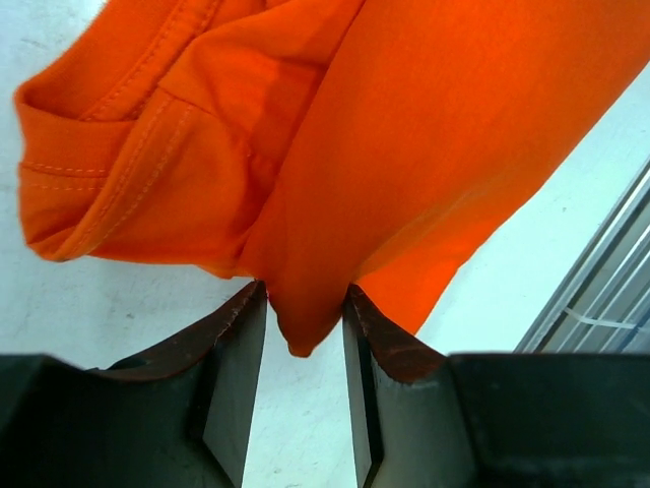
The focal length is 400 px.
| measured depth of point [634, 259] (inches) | 10.8 |
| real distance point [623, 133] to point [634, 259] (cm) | 10.9 |
